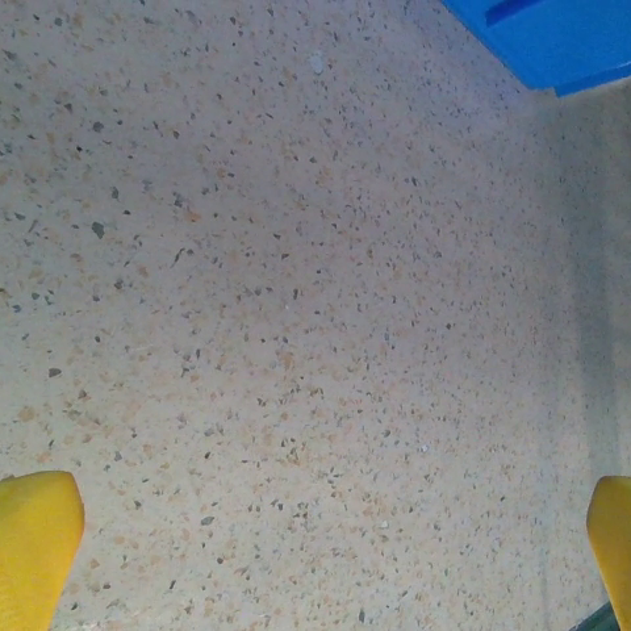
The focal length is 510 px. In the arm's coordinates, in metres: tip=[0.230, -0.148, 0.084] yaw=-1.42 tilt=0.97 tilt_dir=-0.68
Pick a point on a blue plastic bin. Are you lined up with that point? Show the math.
Blue plastic bin: pixel (569, 46)
Where the gripper would land if it went straight down: (141, 456)
Error right in the picture ≈ 0.227 m
Error up in the picture ≈ 0.213 m
Picture right, in the arm's axes = (cos(yaw), sin(yaw)) = (cos(-1.42), sin(-1.42)) = (0.150, -0.989)
Picture up, in the arm's axes = (-sin(yaw), cos(yaw)) = (0.989, 0.150)
Move = error right * picture right + error up * picture up = 0.227 * (0.150, -0.989) + 0.213 * (0.989, 0.150) = (0.245, -0.193) m
Target = tip + move = (0.230, -0.148) + (0.245, -0.193) = (0.475, -0.341) m
Length of the move = sqrt(0.245^2 + (-0.193)^2) = 0.312 m
Lined up (within 0.02 m)? 0.312 >= 0.02, so no
